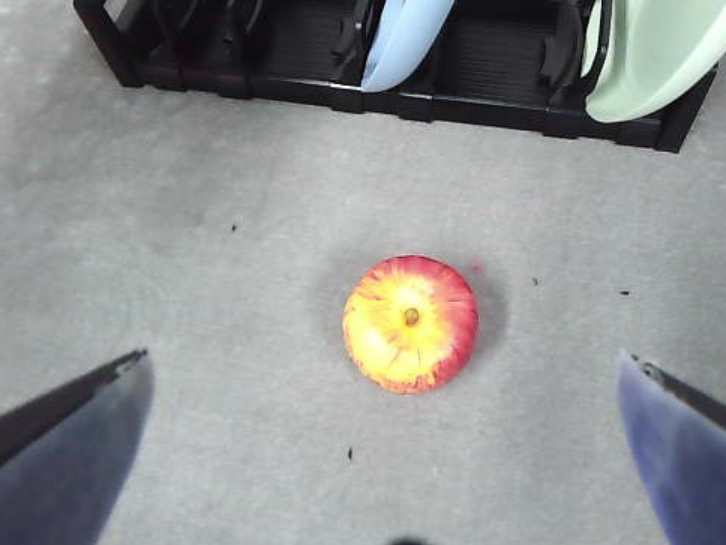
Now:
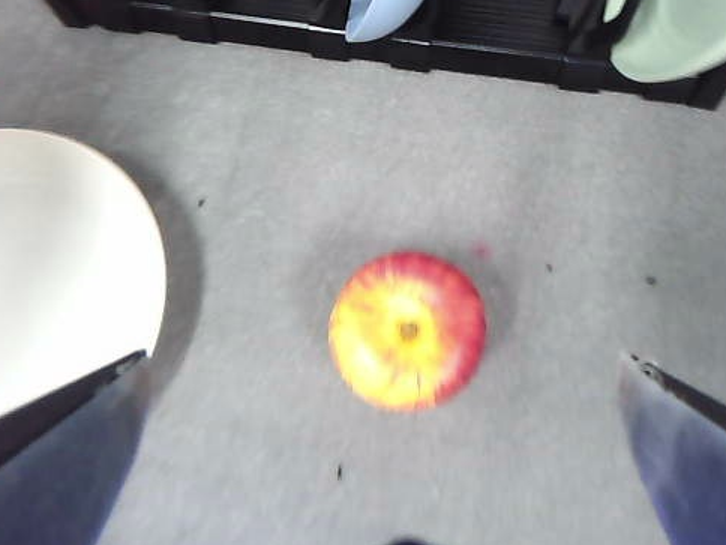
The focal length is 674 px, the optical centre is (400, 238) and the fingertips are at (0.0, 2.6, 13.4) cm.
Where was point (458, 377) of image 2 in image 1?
[454, 355]
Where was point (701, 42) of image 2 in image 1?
[655, 86]
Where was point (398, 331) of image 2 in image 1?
[402, 315]
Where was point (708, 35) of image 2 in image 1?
[661, 79]
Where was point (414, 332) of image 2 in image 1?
[415, 317]
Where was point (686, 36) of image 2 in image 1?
[646, 86]
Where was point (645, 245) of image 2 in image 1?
[619, 263]
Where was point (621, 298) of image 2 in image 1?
[598, 307]
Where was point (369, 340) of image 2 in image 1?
[377, 323]
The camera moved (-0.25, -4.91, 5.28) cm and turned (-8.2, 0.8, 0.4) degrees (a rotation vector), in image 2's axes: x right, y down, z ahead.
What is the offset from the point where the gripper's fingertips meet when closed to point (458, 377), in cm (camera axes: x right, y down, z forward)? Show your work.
Match in image 1: (454, 355)
Lens distortion: small
Without the rotation = (454, 355) rotated by (8.2, -0.8, -0.4) degrees = (444, 257)
Disparity in y = 257 - 377 = -120 px
Pixels from centre = 257 - 238 = 19 px
Depth = (focal length * move down - pixels from centre * move ahead) / disparity = (674 * (-4.91) - 19 * 5.28) / (-120) = (-3309.34 - 100.32) / (-120) = -3409.66 / (-120) = 28.4 cm
Right of the camera = (x - centre x) * depth / focal length = (458 - 400) * 28.4 / 674 = 2.4 cm
Down from the camera = (y - centre y) * depth / focal length = (377 - 238) * 28.4 / 674 = 5.9 cm
Offset = (right, down, depth) - fingertips = (2.4, 5.9, 28.4) - (0.0, 2.6, 13.4) = (2.4, 3.3, 15.0) cm
Between the fingers? no
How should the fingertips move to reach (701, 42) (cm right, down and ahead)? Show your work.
Match in image 1: (655, 86)
Lens distortion: small
Without the rotation = (655, 86) rotated by (8.2, -0.8, -0.4) degrees = (654, -20)
Disparity in y = -20 - 42 = -62 px
Pixels from centre = -20 - 238 = -258 px
Depth = (focal length * move down - pixels from centre * move ahead) / disparity = (674 * (-4.91) - (-258) * 5.28) / (-62) = (-3309.34 - (-1362.24)) / (-62) = -1947.1 / (-62) = 31.4 cm
Right of the camera ≈ 13.9 cm
Down from the camera ≈ -9.1 cm
Offset = (right, down, depth) - fingertips = (13.9, -9.1, 31.4) - (0.0, 2.6, 13.4) = (13.9, -11.7, 18.0) cm
Between the fingers? no
